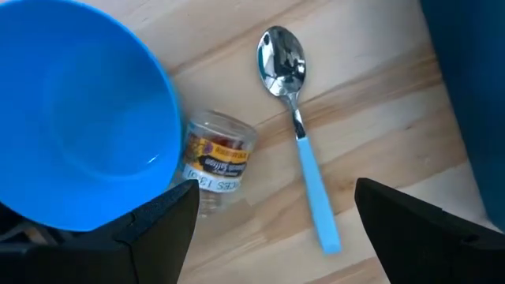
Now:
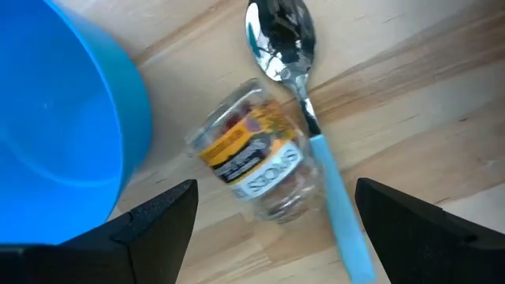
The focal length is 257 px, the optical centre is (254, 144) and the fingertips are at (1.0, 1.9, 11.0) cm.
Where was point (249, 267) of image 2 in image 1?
[249, 245]
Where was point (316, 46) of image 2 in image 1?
[307, 72]
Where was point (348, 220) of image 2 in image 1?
[322, 204]
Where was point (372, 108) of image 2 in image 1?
[345, 117]
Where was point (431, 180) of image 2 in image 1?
[386, 171]
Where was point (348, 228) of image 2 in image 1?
[322, 210]
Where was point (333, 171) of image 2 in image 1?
[313, 165]
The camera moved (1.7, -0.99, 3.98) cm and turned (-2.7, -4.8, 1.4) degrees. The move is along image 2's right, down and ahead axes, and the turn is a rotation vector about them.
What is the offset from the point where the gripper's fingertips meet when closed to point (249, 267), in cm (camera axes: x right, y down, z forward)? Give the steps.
Match in image 1: (249, 245)
Lens distortion: small
With the camera's turn undone = (249, 245) rotated by (2.7, 4.8, -1.4) degrees = (273, 231)
Parallax in y = 231 − 267 = -36 px
Pixels from centre = 231 − 144 = 87 px
Depth = (focal length × move down − pixels from centre × move ahead) ÷ parallax = (257 × (-0.99) − 87 × 3.98) ÷ (-36) = (-254.43 − 346.26) ÷ (-36) = -600.69 ÷ (-36) = 16.7 cm
Right of the camera = (x − centre x) × depth ÷ focal length = (249 − 254) × 16.7 ÷ 257 = -0.3 cm
Down from the camera = (y − centre y) × depth ÷ focal length = (267 − 144) × 16.7 ÷ 257 = 8.0 cm
From the fingertips = (right, down, depth) − fingertips = (-0.3, 8.0, 16.7) − (1.0, 1.9, 11.0) = (-1.3, 6.1, 5.7) cm
Between the fingers? no
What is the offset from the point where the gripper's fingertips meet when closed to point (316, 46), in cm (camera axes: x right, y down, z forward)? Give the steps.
Match in image 1: (307, 72)
Lens distortion: small, but there's too little parallax to triangulate reliably
Depth by eye ≈ 11.7 cm
Right of the camera = (x − centre x) × depth ÷ focal length = (316 − 254) × 11.7 ÷ 257 = 2.8 cm
Down from the camera = (y − centre y) × depth ÷ focal length = (46 − 144) × 11.7 ÷ 257 = -4.5 cm
From the fingertips = (right, down, depth) − fingertips = (2.8, -4.5, 11.7) − (1.0, 1.9, 11.0) = (1.8, -6.4, 0.7) cm
Between the fingers? no
